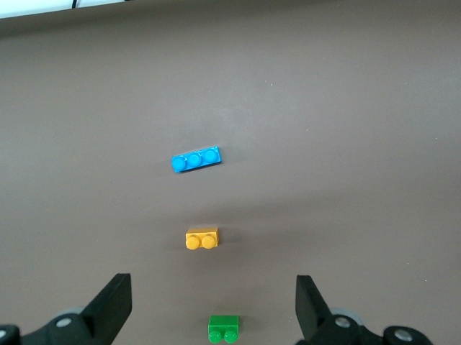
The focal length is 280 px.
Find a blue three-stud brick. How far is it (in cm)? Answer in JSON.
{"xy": [205, 157], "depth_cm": 54.3}
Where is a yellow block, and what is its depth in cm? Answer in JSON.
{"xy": [204, 237], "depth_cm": 55.4}
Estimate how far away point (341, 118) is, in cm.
57.3
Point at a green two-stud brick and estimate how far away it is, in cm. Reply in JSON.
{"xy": [223, 326], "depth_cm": 58.1}
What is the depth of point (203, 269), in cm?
60.8
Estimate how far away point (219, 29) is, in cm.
56.2
